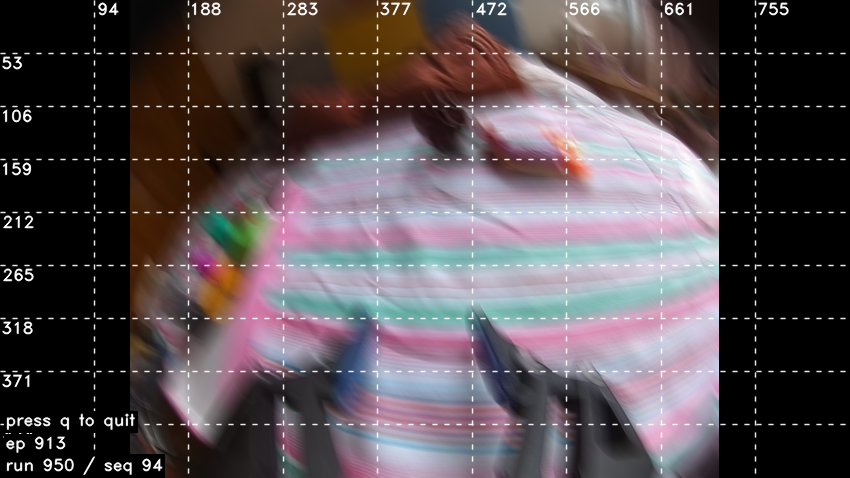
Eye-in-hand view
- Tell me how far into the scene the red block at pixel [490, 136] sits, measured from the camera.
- Roughly 8.3 in.
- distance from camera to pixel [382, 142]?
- Roughly 11.6 in.
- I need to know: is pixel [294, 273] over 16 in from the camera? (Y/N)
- N.
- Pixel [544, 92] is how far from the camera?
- Roughly 12.4 in.
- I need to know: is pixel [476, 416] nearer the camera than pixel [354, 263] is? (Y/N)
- Y.
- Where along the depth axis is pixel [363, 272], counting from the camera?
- Roughly 6.8 in.
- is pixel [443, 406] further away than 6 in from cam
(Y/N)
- N.
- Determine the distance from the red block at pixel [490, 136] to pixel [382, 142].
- Roughly 6.2 in.
